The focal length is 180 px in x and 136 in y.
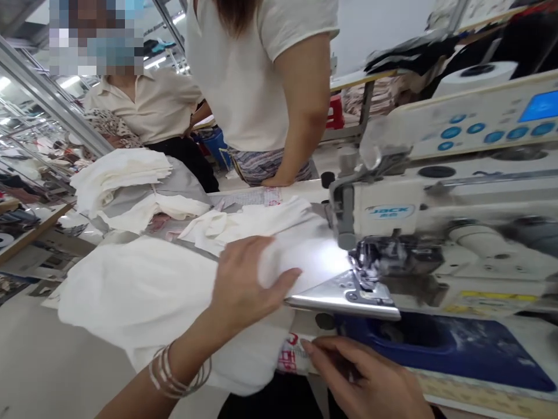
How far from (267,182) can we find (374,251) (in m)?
0.438

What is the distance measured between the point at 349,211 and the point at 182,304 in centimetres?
32.5

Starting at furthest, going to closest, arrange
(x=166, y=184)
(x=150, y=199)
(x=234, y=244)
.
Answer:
(x=166, y=184), (x=150, y=199), (x=234, y=244)

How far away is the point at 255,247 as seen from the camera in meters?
0.226

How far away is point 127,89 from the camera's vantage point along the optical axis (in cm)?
59.4

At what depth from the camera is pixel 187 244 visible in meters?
0.454

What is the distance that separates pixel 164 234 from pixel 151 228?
7.6cm

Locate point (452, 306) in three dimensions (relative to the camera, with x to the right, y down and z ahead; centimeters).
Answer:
(18.1, 14.2, 26.7)

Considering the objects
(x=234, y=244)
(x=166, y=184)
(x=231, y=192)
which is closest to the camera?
(x=234, y=244)

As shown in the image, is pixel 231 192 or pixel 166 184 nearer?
pixel 166 184

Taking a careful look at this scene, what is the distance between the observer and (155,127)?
0.704 m

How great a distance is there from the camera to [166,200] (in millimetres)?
436

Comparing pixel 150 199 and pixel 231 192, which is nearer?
pixel 150 199

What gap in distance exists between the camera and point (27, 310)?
93.6 cm

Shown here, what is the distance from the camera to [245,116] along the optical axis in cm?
48.2

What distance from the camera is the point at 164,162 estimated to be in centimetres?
47.7

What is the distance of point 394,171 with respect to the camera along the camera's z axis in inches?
7.69

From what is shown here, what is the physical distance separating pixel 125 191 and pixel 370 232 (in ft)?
1.690

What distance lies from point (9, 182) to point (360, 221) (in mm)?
1491

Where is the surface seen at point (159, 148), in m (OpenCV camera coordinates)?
(-0.592, -0.412, 0.794)

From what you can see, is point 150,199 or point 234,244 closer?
point 234,244

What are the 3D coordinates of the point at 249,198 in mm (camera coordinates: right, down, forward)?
(-95, -47, 573)

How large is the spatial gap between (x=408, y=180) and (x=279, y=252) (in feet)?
0.588
